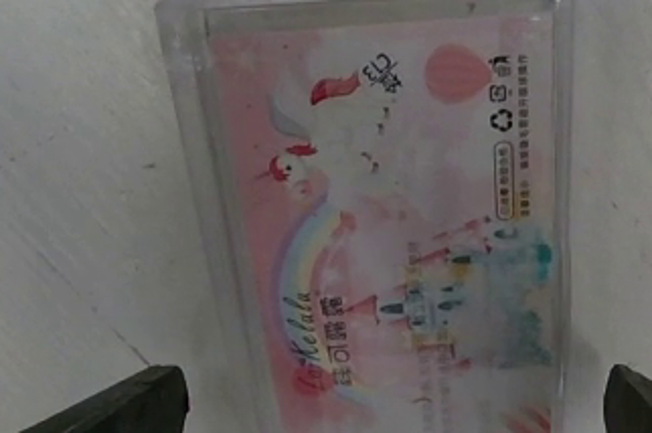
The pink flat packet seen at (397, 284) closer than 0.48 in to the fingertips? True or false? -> False.
